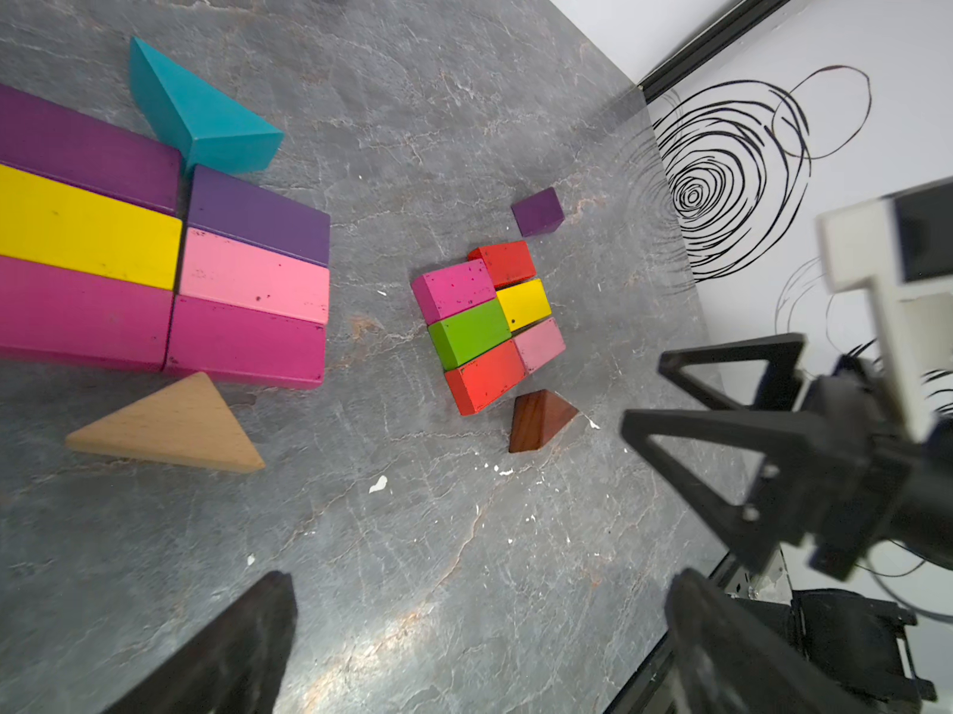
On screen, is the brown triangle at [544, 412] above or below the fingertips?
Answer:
In the image, the brown triangle at [544, 412] is above the fingertips.
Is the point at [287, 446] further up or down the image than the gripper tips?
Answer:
In the image, the point at [287, 446] appears further up.
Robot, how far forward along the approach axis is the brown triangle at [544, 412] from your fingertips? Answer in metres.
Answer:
Roughly 0.167 m.
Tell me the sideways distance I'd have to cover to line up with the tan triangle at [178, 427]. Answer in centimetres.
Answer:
10.3 cm to the left.
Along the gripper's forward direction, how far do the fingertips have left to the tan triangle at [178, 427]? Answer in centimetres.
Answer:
Something like 5.1 cm.
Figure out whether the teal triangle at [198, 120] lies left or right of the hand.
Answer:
From what I can see, left.
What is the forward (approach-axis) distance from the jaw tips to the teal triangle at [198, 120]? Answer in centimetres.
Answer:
12.6 cm ahead.
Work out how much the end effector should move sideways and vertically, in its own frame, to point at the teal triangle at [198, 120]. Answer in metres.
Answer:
The alignment correction needed for the teal triangle at [198, 120] in the tool frame is 0.115 m to the left and 0.097 m up.
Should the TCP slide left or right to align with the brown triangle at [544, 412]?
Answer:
right
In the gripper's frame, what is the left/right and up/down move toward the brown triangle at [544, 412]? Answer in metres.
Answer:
You'd move 0.045 m to the right and 0.065 m down.
